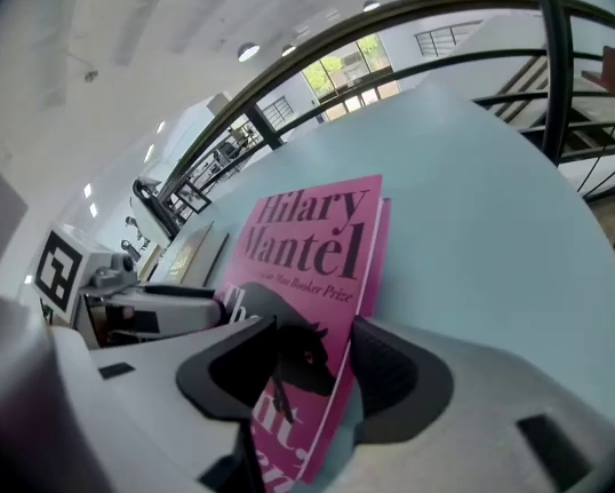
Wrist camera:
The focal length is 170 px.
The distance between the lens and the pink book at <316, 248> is 12.9 cm.
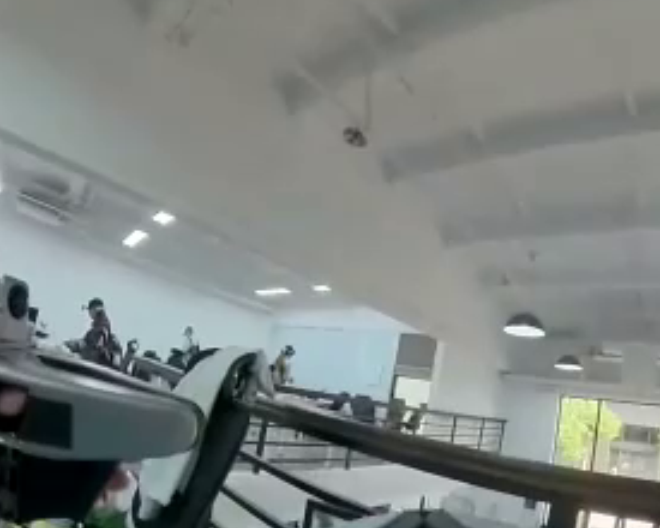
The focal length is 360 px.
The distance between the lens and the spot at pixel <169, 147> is 299.5 cm.
